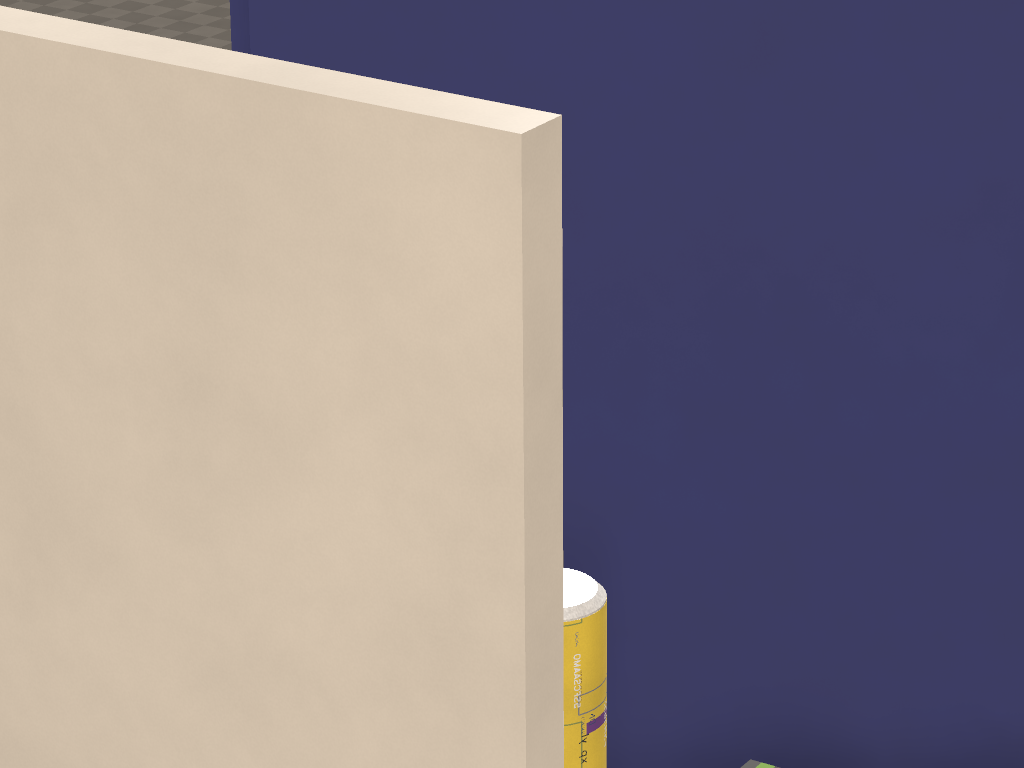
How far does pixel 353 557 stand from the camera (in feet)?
3.459

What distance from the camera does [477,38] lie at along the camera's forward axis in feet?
5.241

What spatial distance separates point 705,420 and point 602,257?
9.3 cm

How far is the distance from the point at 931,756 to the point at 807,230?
27.5 cm

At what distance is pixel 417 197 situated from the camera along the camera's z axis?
0.998 meters

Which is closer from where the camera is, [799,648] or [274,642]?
[274,642]

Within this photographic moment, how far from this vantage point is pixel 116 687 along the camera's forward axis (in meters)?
1.128

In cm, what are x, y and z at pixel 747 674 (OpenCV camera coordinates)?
(11.2, 13.8, 171.3)

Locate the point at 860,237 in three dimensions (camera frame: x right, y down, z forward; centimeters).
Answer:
(15.7, -6.6, 163.0)

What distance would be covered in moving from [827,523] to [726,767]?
0.446 feet

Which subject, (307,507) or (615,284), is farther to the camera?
(615,284)

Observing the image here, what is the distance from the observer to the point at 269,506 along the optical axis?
1.067 m

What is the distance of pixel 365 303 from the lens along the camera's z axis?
3.349 feet

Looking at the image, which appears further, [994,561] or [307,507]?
[994,561]

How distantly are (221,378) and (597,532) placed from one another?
25.26 inches

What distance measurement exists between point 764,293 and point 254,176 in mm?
640

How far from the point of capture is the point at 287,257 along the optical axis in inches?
40.61

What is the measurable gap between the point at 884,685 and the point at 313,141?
0.768 meters

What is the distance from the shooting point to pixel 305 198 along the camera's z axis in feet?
3.349

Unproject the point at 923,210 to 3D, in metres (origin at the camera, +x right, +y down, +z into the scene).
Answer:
(0.185, -0.078, 1.624)

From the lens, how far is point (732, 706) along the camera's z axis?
1719 mm
